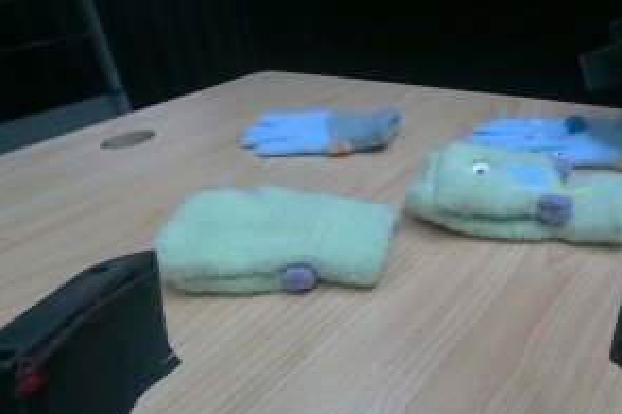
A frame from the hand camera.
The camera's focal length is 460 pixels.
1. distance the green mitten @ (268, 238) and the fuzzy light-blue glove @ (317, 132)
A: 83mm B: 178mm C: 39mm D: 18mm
B
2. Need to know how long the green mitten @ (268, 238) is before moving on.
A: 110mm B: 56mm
A
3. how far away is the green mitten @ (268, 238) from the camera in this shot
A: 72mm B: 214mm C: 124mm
B
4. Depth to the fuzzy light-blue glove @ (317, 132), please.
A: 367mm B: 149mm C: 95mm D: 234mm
A
